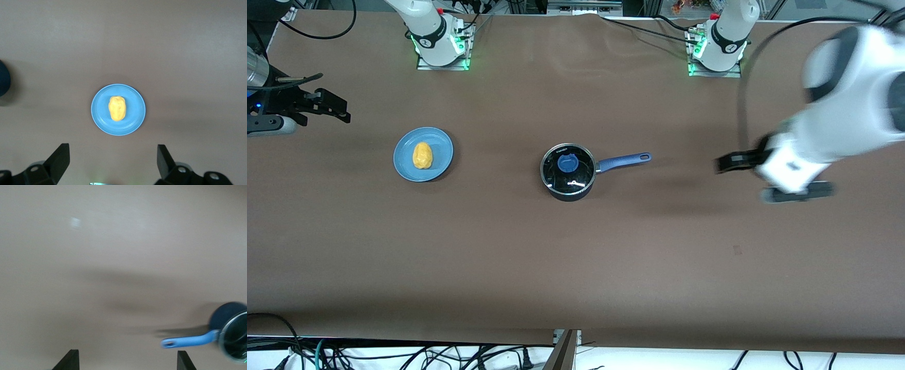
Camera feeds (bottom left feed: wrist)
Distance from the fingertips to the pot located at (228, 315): 42.2 centimeters.
